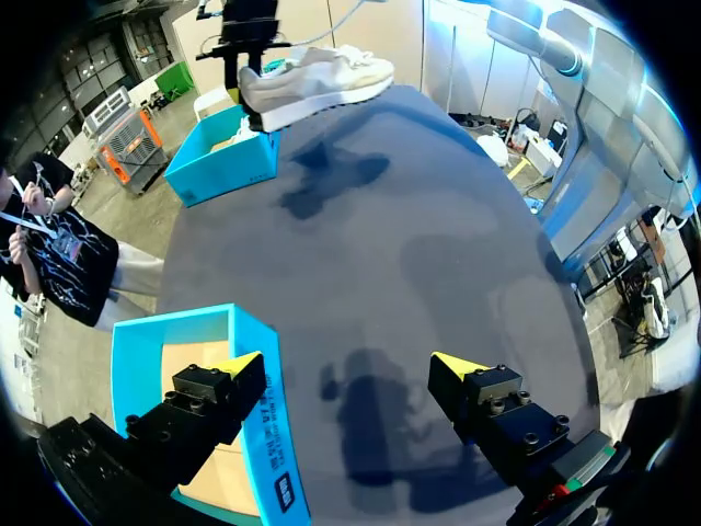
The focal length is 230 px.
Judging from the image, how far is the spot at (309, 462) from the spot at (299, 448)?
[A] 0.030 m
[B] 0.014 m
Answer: [A] 0.030 m
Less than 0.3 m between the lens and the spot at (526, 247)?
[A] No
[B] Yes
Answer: [A] No
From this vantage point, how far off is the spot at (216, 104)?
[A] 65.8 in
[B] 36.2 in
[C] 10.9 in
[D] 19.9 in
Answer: [A] 65.8 in
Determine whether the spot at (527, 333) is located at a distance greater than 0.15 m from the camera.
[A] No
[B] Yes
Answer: [B] Yes
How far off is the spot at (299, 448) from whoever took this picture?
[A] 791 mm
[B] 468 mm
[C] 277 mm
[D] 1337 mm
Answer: [C] 277 mm
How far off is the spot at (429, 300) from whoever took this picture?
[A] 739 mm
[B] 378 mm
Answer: [B] 378 mm
